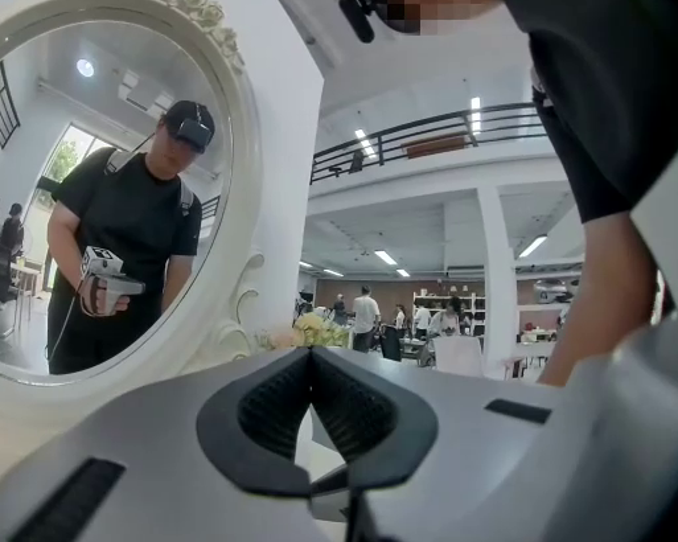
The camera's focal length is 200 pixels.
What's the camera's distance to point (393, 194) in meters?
2.32
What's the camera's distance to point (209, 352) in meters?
0.24
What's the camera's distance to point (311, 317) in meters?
0.39
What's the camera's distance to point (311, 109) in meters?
0.55
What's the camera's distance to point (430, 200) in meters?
2.24
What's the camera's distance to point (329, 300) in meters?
4.75
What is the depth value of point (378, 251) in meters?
4.03
